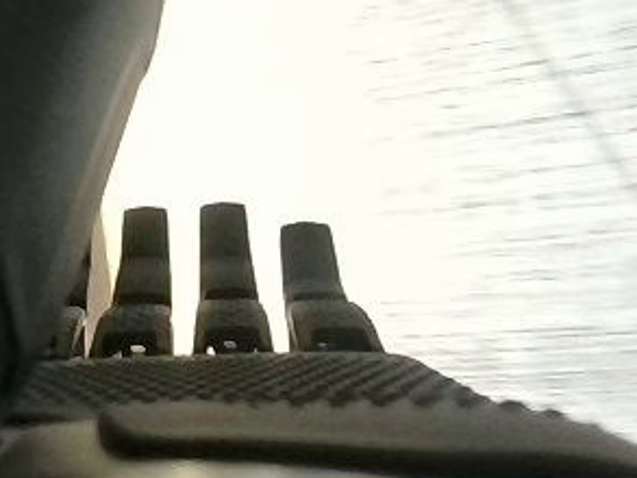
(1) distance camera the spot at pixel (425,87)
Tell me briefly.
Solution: 0.627 m.
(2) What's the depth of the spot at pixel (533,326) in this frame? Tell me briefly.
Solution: Its depth is about 0.694 m.
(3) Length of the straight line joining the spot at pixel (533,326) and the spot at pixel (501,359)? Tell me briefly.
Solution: It comes to 0.044 m.
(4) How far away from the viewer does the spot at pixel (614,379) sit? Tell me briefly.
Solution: It's roughly 0.705 m from the lens.
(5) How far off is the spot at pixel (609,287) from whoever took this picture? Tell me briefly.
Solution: Roughly 0.678 m.
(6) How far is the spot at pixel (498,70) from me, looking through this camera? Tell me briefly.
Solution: Close to 0.622 m.
